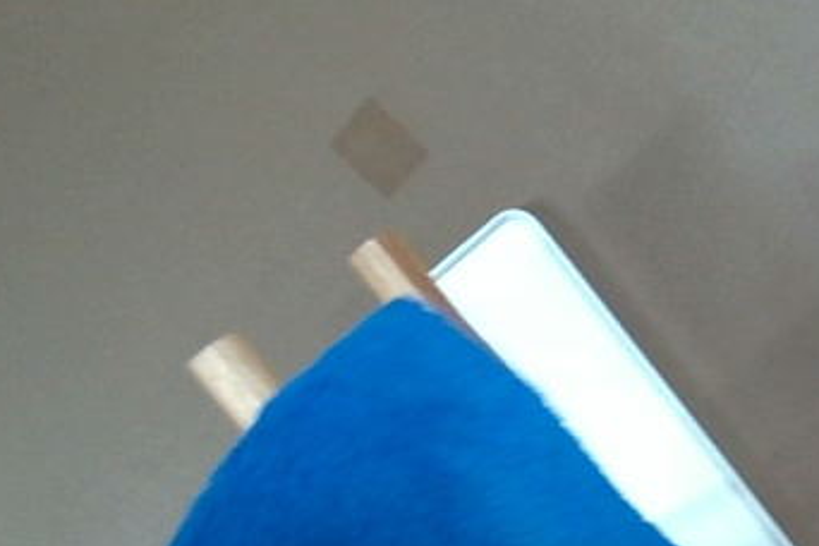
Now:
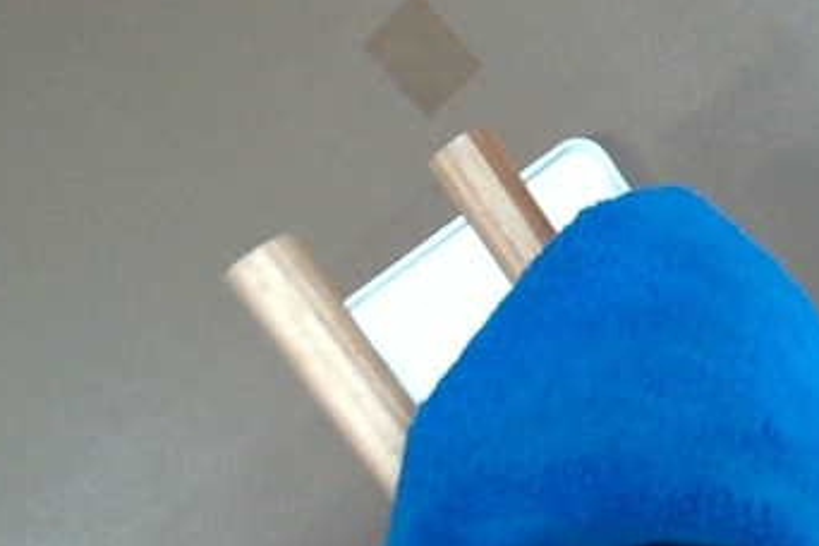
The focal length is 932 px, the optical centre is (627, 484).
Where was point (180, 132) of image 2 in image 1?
[188, 228]
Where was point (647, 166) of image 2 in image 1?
[577, 225]
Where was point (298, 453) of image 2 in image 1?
hidden
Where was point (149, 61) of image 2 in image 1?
[159, 171]
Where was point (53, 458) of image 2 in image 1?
[104, 505]
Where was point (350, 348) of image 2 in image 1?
hidden
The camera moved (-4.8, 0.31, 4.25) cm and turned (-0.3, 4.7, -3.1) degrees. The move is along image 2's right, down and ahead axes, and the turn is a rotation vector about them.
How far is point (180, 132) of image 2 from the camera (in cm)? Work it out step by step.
In image 1: (188, 228)
Lens distortion: small
With the camera's turn undone = (188, 228) rotated by (0.3, -4.7, 3.1) degrees = (105, 185)
Disparity in x = 105 - 180 = -75 px
Pixels from centre = 105 - 627 = -522 px
Depth = (focal length × move right - pixels from centre × move ahead) / disparity = (932 × (-4.8) - (-522) × 4.25) / (-75) = (-4473.6 - (-2218.5)) / (-75) = -2255.1 / (-75) = 30.1 cm
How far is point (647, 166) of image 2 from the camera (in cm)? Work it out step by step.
In image 1: (577, 225)
Lens distortion: small
With the camera's turn undone = (577, 225) rotated by (0.3, -4.7, 3.1) degrees = (514, 213)
Disparity in x = 514 - 647 = -133 px
Pixels from centre = 514 - 627 = -113 px
Depth = (focal length × move right - pixels from centre × move ahead) / disparity = (932 × (-4.8) - (-113) × 4.25) / (-133) = (-4473.6 - (-480.25)) / (-133) = -3993.35 / (-133) = 30.0 cm
